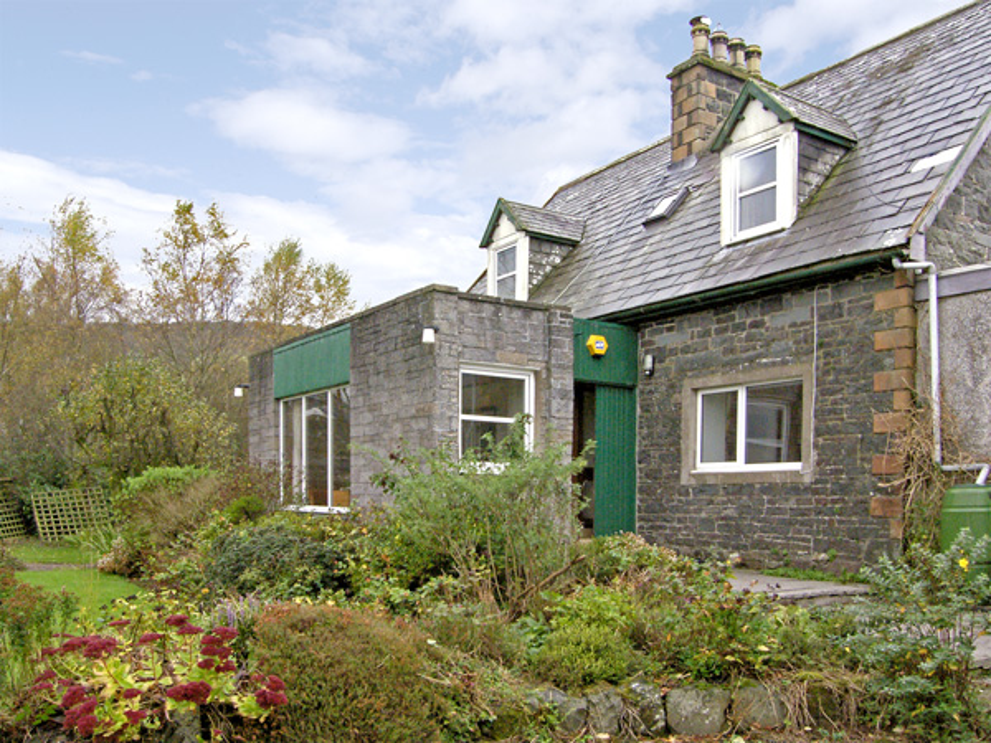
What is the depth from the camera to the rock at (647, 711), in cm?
544.5
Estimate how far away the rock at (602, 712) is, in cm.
531.1
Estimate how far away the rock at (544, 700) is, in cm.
521.1
